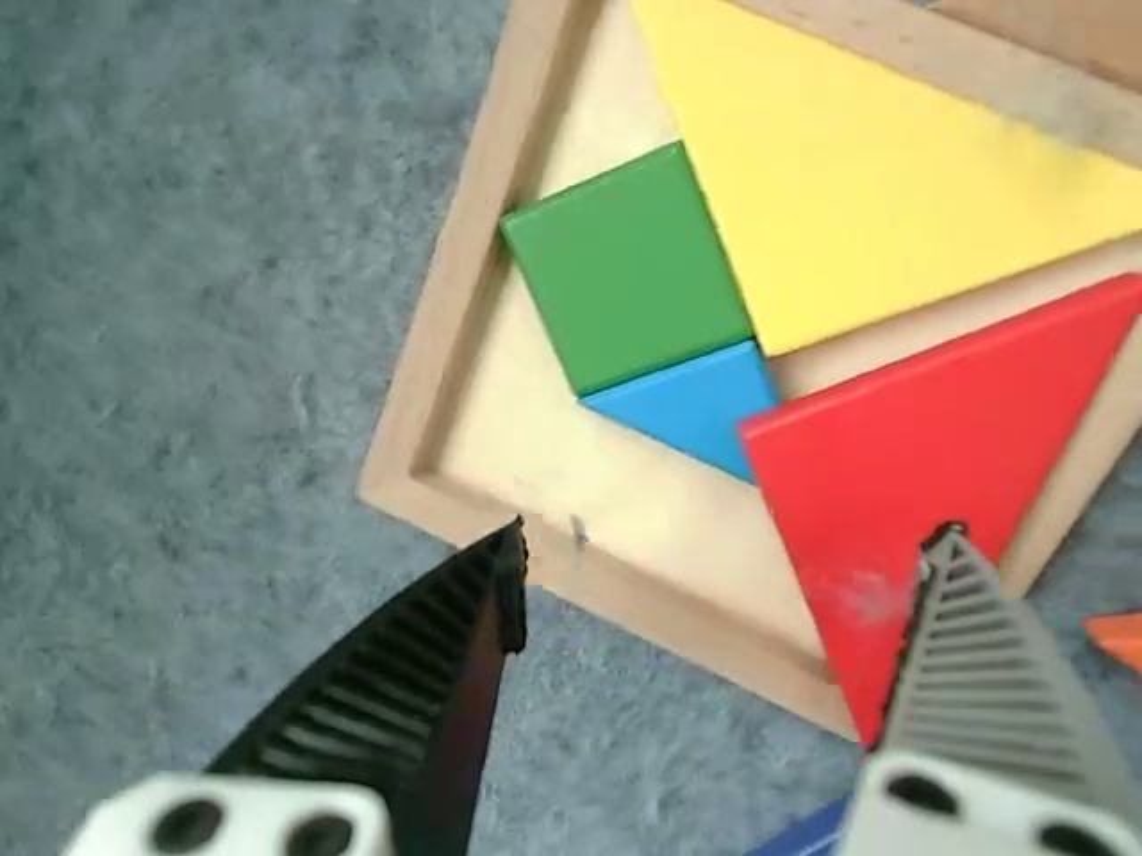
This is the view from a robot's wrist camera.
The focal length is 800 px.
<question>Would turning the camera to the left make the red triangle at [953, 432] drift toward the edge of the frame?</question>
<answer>yes</answer>
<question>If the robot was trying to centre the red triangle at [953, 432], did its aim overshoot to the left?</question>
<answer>yes</answer>
